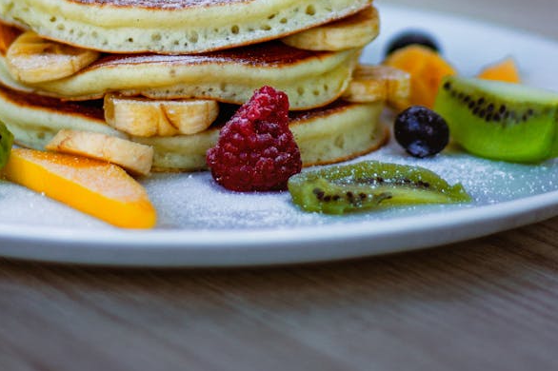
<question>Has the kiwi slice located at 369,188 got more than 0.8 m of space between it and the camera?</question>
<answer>No.</answer>
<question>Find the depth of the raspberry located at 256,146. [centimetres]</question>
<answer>Depth: 45.2 cm.</answer>
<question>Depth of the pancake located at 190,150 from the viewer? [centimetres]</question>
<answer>Approximately 47.9 cm.</answer>
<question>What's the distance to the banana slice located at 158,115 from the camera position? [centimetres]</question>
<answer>Looks like 47.5 cm.</answer>
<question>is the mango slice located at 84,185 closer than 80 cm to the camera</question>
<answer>Yes.</answer>
